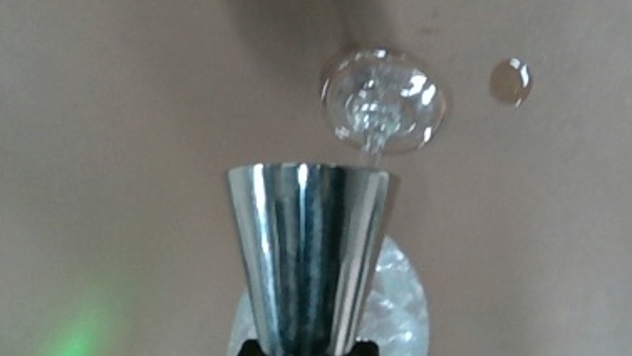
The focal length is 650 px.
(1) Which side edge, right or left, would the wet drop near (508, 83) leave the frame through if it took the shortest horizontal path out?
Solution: right
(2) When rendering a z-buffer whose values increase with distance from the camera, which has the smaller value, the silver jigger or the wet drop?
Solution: the silver jigger
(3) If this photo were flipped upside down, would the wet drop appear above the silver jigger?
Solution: no
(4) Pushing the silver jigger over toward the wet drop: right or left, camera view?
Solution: right
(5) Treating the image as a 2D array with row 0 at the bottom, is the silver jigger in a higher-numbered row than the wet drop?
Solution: no
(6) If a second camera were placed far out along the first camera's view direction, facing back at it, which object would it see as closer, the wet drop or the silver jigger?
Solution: the wet drop
